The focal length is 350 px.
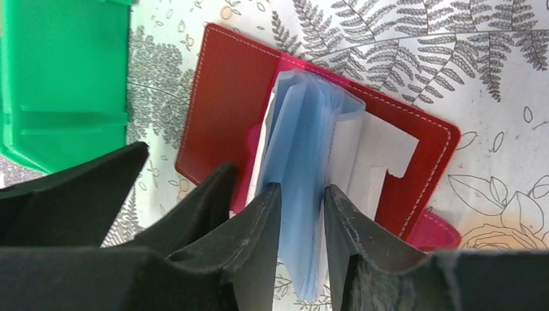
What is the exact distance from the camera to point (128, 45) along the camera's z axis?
280 millimetres

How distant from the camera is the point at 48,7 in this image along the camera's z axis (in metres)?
0.226

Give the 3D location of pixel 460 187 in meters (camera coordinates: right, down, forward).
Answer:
(0.083, 0.014, 0.150)

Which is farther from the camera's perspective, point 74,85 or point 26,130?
point 74,85

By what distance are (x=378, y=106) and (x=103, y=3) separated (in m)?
0.211

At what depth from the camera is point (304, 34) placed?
0.189m

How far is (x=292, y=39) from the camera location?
19.4cm

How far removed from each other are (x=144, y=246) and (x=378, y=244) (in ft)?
0.310

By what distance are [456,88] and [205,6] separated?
0.165 metres

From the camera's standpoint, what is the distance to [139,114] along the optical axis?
0.279 m

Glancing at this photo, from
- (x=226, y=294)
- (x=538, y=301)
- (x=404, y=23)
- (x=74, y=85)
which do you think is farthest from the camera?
(x=74, y=85)

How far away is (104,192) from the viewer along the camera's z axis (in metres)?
0.212

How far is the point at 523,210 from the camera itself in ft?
0.449

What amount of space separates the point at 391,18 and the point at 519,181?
92 mm

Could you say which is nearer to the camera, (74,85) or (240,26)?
(240,26)

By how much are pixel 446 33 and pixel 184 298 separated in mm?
152

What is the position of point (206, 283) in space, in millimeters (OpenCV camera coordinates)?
(-8, 16, 45)

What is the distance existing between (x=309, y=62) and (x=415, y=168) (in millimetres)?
79

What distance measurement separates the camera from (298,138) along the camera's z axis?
0.493 feet

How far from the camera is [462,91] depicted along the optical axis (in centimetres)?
14.6

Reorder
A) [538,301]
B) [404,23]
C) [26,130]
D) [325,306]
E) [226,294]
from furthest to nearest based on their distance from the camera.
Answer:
[26,130] → [325,306] → [404,23] → [226,294] → [538,301]

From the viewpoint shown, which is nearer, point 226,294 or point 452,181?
point 226,294

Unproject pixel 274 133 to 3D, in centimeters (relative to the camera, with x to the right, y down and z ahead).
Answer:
(0.1, -0.9, 14.5)
